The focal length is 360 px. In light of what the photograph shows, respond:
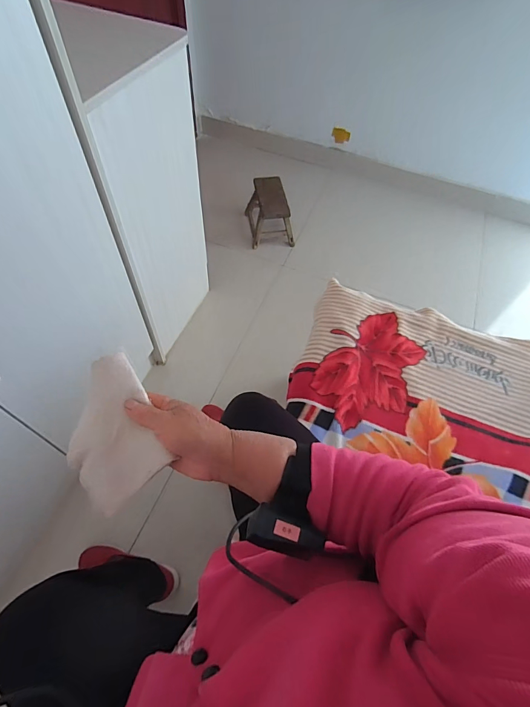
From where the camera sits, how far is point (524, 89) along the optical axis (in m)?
1.518

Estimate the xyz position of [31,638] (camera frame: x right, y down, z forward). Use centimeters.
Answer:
(-35.8, 43.7, 55.3)

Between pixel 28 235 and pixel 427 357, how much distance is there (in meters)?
0.808

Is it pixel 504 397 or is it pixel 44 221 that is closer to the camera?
pixel 44 221

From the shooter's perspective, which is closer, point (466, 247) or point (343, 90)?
point (343, 90)

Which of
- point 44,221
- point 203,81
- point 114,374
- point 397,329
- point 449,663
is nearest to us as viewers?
point 449,663

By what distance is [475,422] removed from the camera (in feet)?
2.406

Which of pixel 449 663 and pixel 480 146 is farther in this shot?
pixel 480 146

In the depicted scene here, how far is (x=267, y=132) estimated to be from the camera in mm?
1972

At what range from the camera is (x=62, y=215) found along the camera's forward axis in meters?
0.630

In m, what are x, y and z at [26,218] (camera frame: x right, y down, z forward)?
(-0.378, -0.215, 0.572)

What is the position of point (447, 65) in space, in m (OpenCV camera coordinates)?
(0.781, -1.234, 1.542)

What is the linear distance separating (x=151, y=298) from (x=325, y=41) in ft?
4.692

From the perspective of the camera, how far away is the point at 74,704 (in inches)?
22.90

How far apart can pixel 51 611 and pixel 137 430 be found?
44.1 cm

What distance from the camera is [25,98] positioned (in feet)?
1.643

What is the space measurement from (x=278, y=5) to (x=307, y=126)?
48.4 cm

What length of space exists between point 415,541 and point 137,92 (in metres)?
0.853

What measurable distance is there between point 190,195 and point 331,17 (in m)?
1.157

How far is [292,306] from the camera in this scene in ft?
4.834

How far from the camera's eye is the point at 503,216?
72.64 inches

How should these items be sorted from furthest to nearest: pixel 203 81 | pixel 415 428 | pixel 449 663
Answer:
1. pixel 203 81
2. pixel 415 428
3. pixel 449 663

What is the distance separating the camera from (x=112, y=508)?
38.7 cm
